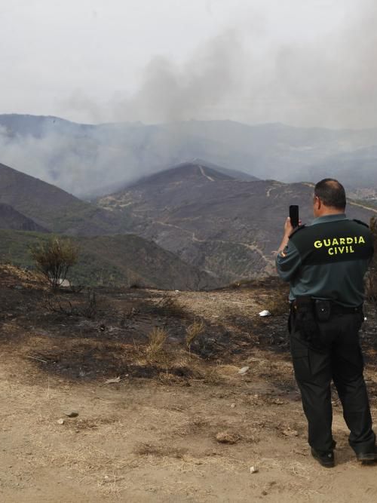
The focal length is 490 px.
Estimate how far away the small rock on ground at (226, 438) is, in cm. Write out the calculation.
Edges: (215, 436), (240, 439)
Actual size ≈ 19.8 cm
Size in pixels = √((240 - 215)² + (439 - 436)²) = 25 px
Distance from the camera = focal length × actual size / size in pixels = 490 × 19.8 / 25 = 388.1 cm
